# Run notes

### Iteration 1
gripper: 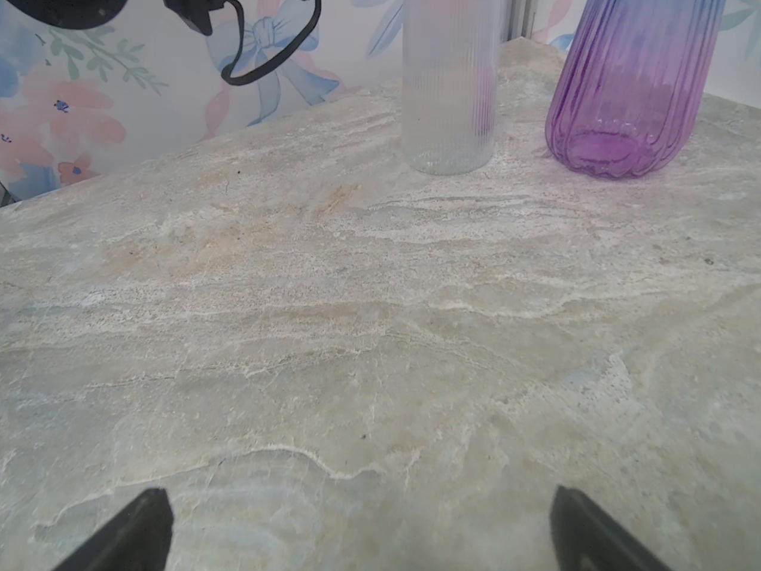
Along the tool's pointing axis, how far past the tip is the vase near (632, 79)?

26.4 cm.


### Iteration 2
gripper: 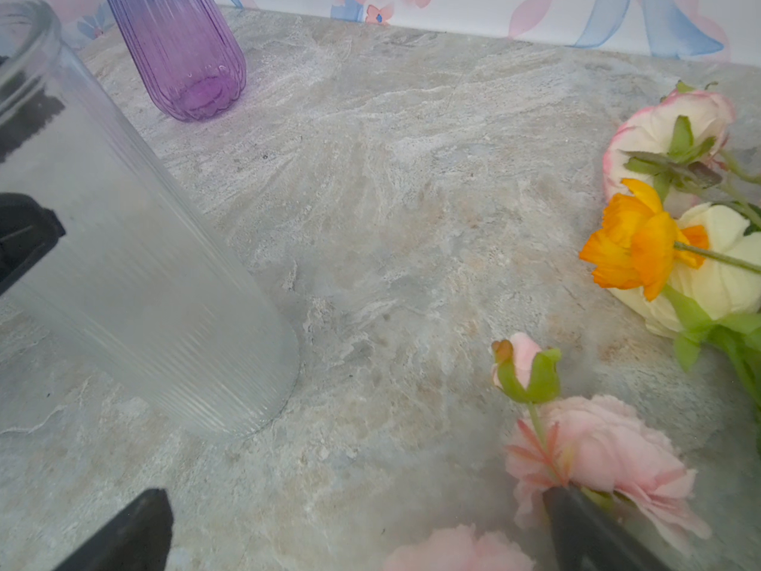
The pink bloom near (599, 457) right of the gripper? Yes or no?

Yes.


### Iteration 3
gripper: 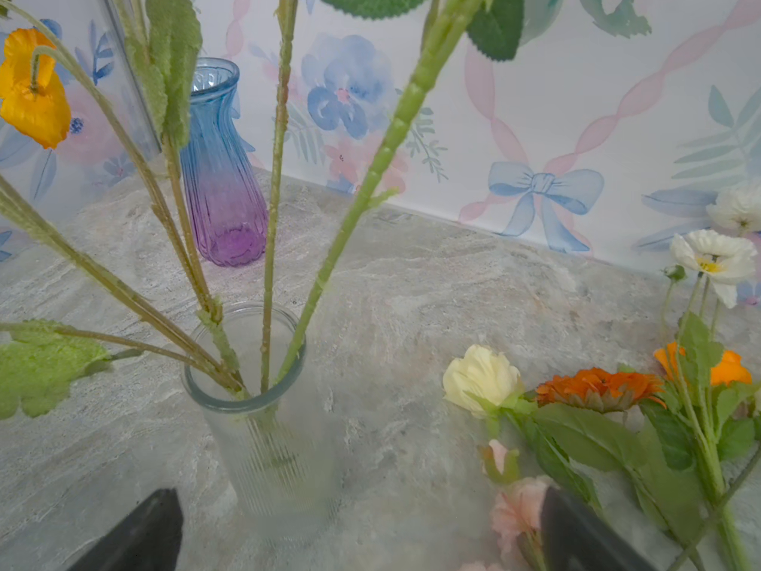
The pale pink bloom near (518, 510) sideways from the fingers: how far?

Right: 12.0 cm.

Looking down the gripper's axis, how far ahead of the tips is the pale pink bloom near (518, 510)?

13.2 cm.

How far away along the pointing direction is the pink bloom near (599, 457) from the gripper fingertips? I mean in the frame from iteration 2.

5.2 cm.


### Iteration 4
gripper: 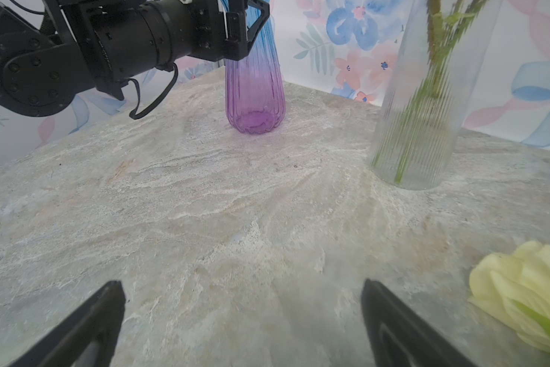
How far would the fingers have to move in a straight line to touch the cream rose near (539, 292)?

22.1 cm.

